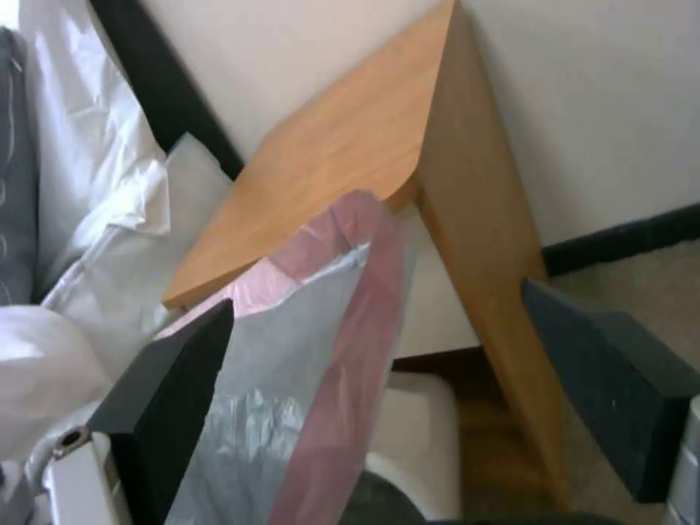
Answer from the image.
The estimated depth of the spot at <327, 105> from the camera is 538 mm.
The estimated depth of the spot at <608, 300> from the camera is 603 mm.
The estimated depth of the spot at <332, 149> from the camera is 406 mm.
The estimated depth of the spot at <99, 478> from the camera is 63 mm.
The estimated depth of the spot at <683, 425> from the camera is 70 mm.
